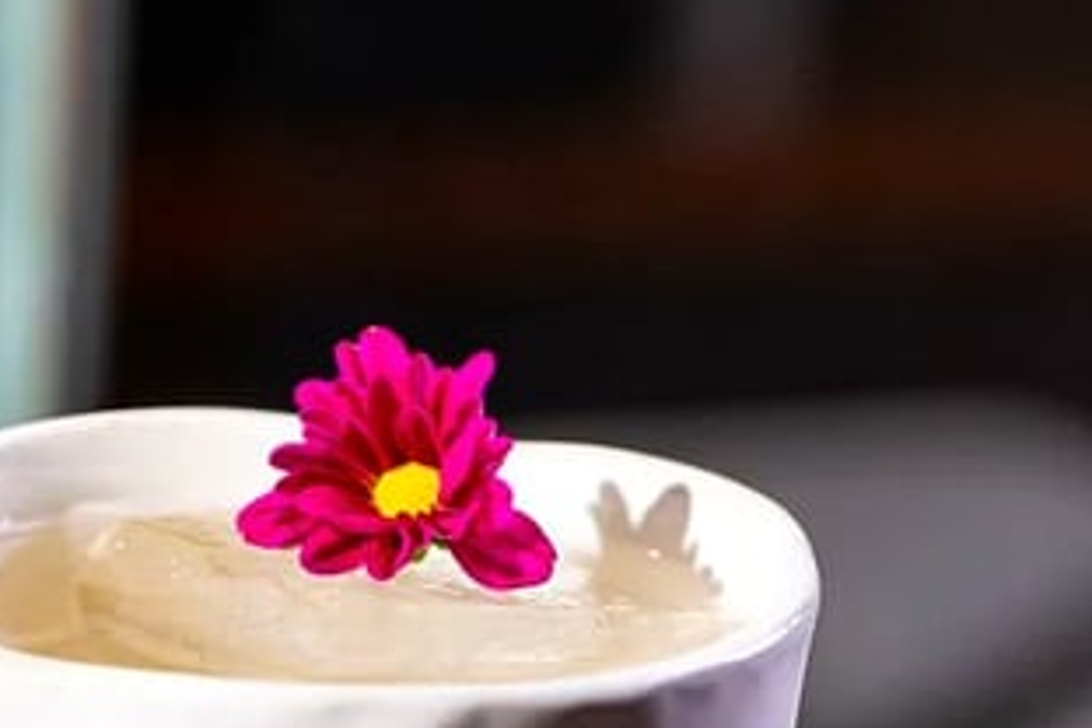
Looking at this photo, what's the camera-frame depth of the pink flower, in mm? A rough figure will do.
I'd estimate 484 mm.
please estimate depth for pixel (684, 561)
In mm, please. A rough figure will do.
Pixel (684, 561) sits about 500 mm away.
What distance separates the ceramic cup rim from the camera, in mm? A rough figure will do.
I'd estimate 519 mm.
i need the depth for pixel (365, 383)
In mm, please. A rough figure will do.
The camera is 484 mm from pixel (365, 383).
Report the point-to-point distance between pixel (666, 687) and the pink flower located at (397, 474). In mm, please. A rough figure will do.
Best guess: 37 mm.
